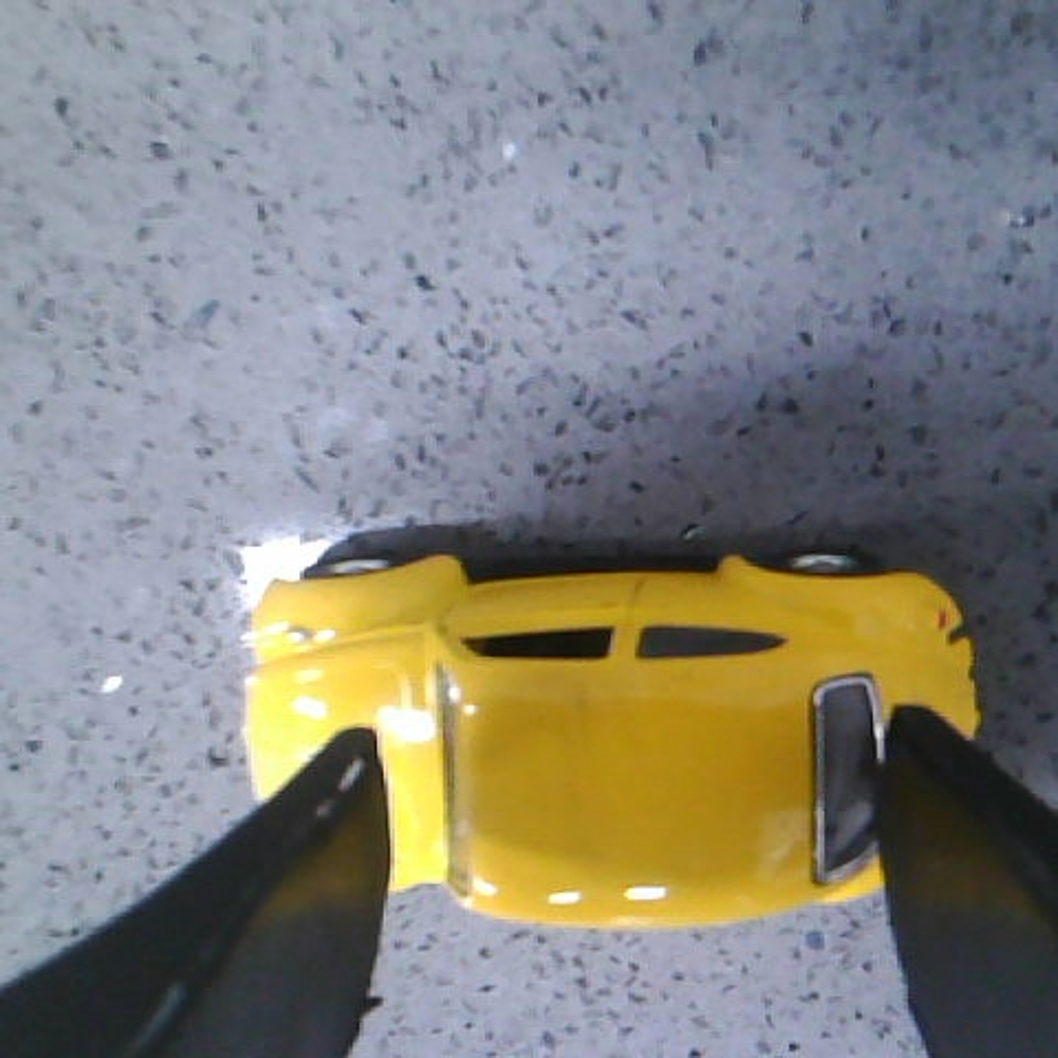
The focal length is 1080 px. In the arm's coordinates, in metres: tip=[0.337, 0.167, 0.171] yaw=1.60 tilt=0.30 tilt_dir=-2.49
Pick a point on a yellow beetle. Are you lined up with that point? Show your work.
Yellow beetle: at (642, 743)
Going straight down, the gripper lands at: (676, 755)
Error right in the picture ~ -0.004 m
Error up in the picture ~ 0.002 m
Picture right, in the arm's axes = (cos(yaw), sin(yaw)) = (cos(1.60), sin(1.60)) = (-0.029, 1.000)
Picture up, in the arm's axes = (-sin(yaw), cos(yaw)) = (-1.000, -0.029)
Move = error right * picture right + error up * picture up = -0.004 * (-0.029, 1.000) + 0.002 * (-1.000, -0.029) = (-0.002, -0.004) m
Target = tip + move = (0.337, 0.167) + (-0.002, -0.004) = (0.335, 0.163) m
Distance to move = sqrt((-0.002)**2 + (-0.004)**2) = 0.004 m
Lined up (within 0.02 m)? 0.004 < 0.02, so yes
